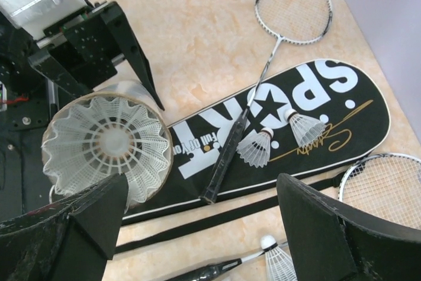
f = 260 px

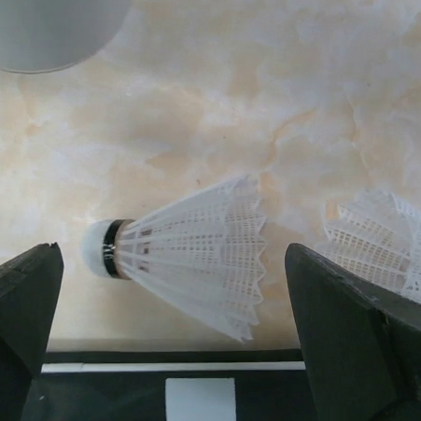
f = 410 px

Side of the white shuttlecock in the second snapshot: right.
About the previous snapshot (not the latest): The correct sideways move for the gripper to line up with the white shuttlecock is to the right.
